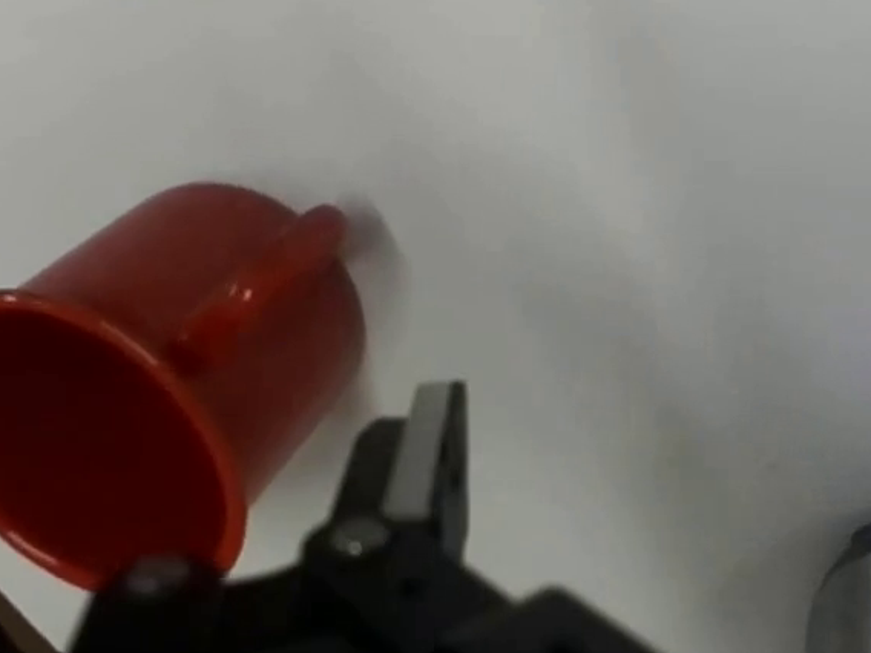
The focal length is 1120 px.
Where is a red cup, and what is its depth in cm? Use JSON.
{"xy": [144, 313], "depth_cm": 25.8}
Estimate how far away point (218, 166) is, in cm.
31.8
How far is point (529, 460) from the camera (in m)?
0.33
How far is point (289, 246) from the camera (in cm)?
26.7
